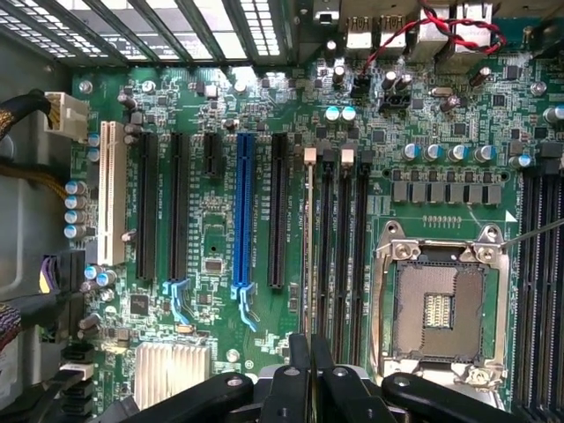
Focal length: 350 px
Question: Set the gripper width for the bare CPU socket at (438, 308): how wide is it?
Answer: 4.8 cm.

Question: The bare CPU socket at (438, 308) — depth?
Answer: 20.2 cm.

